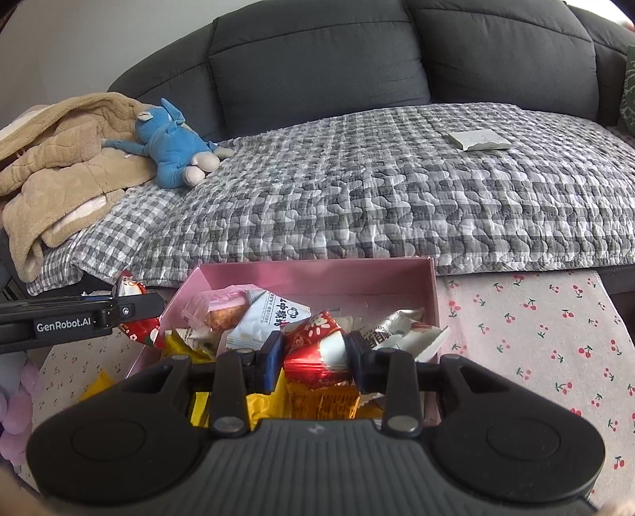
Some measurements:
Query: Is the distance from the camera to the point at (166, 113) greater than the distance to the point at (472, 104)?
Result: yes
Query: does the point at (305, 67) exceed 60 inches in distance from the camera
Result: no
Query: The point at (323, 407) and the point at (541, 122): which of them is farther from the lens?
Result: point at (541, 122)
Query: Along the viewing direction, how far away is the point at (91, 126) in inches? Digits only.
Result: 22.8
